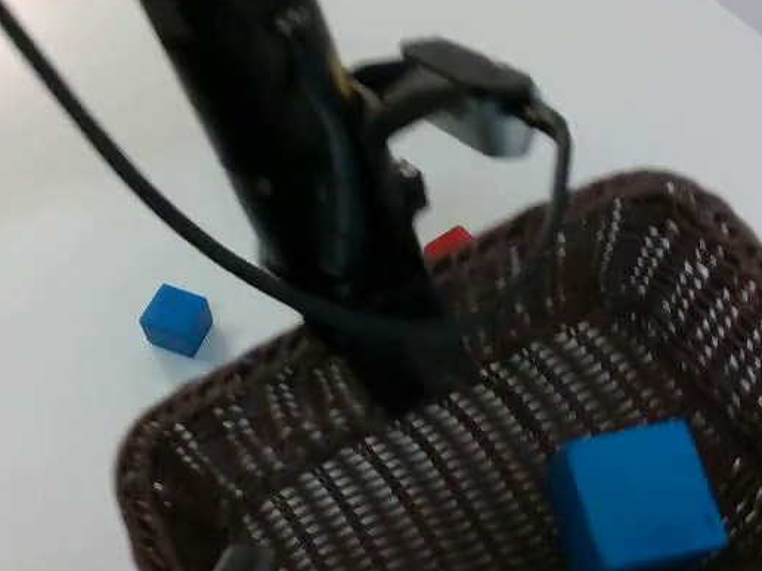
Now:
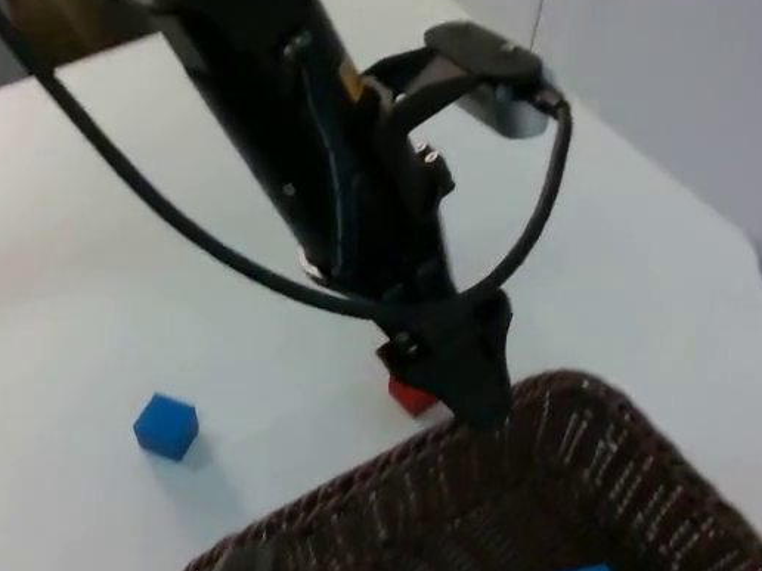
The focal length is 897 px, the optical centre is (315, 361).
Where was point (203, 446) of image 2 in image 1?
[218, 340]
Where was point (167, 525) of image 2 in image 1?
hidden
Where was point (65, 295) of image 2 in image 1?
[62, 175]
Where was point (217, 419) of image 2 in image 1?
[233, 312]
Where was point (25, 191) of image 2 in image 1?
[14, 56]
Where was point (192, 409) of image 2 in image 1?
[204, 301]
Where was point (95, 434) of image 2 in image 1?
[98, 330]
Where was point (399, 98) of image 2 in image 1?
moved
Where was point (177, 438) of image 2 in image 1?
[189, 333]
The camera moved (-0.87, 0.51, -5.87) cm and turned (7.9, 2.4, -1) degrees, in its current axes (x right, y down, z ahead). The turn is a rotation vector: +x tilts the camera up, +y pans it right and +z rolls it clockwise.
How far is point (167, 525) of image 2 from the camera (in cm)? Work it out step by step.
Same point in image 1: hidden, so can't triangulate
Estimated depth ≈ 55.5 cm
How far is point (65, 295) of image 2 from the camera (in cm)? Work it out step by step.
Same point in image 1: (62, 175)
Lens distortion: small
Without the rotation = (62, 175) rotated by (-7.9, -2.4, 1) degrees = (28, 295)
Disparity in x = 28 - 65 = -37 px
Pixels from centre = 28 - 315 = -287 px
Depth = (focal length · move right - pixels from centre · move ahead) / disparity = (897 · (-0.87) - (-287) · (-5.87)) / (-37) = (-780.39 - 1684.69) / (-37) = -2465.08 / (-37) = 66.6 cm
